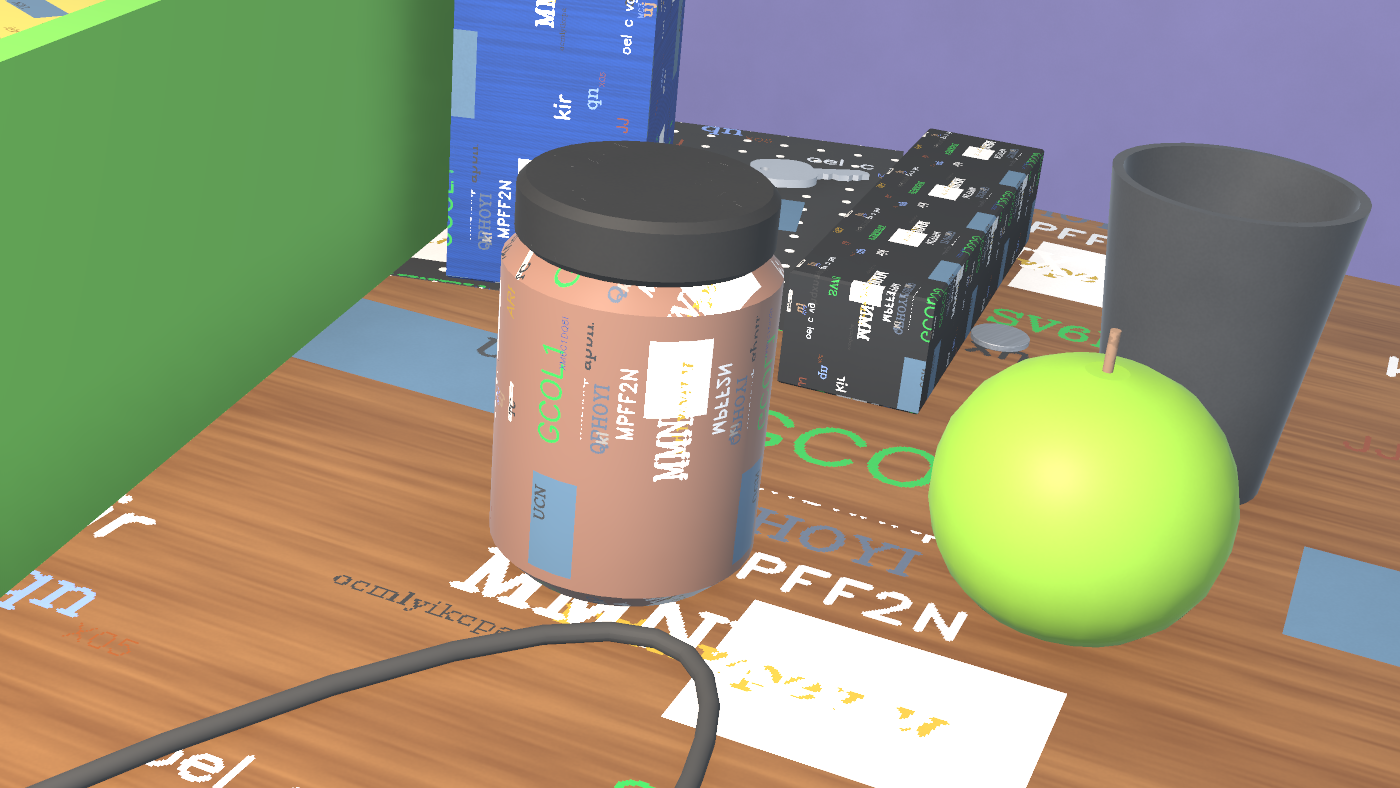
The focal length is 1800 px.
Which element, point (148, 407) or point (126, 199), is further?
point (148, 407)

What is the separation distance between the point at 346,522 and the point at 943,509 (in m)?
0.149

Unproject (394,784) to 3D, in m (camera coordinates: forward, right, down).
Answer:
(0.359, -0.061, 0.078)

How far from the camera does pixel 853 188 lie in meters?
0.726

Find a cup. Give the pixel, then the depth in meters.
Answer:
(1227, 279), 0.462 meters

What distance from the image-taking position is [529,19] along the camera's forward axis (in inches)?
22.11

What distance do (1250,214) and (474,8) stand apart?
243 mm

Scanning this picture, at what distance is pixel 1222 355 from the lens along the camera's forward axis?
47.3 centimetres

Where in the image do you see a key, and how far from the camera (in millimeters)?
(801,173), 726 millimeters

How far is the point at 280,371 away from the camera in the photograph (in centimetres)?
52.6

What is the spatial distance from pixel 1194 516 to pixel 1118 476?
20mm

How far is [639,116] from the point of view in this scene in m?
0.571

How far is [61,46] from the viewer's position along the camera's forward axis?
0.389 m

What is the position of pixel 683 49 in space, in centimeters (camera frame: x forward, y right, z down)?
(110.6, -1.0, -21.2)

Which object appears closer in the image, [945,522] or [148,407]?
[945,522]

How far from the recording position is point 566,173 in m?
0.408

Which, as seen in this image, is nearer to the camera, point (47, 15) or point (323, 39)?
point (323, 39)

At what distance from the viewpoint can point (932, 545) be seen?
46.6cm

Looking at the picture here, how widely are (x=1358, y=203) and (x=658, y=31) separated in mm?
219
